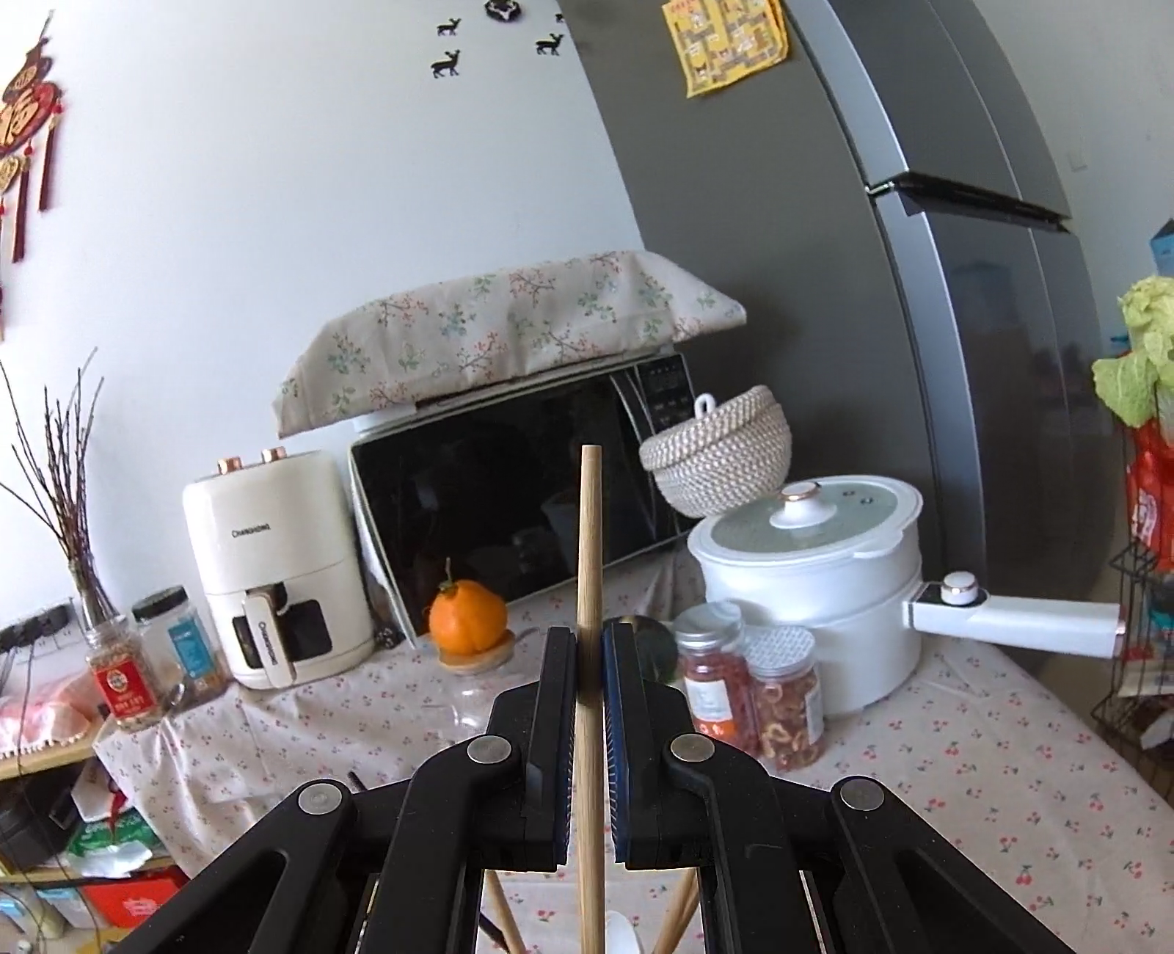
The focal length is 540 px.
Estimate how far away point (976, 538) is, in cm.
55.6
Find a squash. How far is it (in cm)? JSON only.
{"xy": [467, 614], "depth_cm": 50.9}
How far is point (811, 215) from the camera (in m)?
0.63
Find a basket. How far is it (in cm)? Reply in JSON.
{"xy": [723, 459], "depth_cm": 54.0}
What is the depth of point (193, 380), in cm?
75.0
